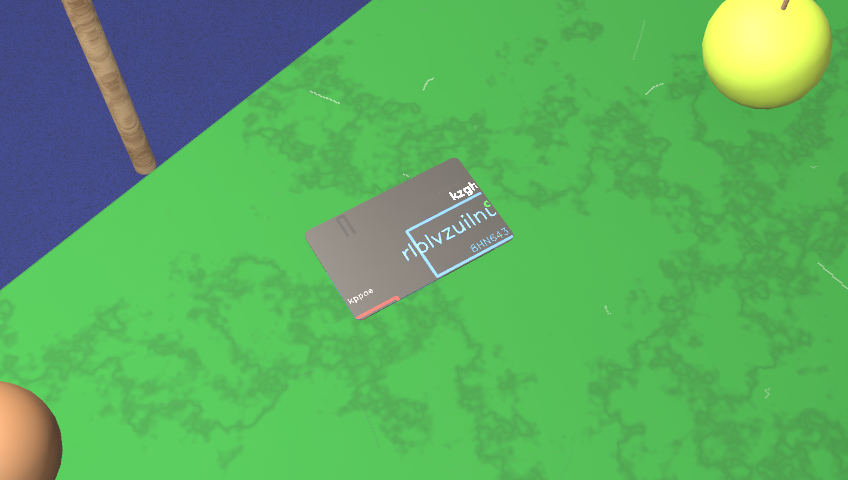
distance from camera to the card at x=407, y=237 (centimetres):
49.8
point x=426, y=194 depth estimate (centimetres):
51.0
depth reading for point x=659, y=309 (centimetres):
48.1
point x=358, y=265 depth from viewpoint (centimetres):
49.1
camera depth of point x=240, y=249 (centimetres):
49.6
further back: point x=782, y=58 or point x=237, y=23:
point x=237, y=23
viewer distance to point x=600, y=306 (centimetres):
48.2
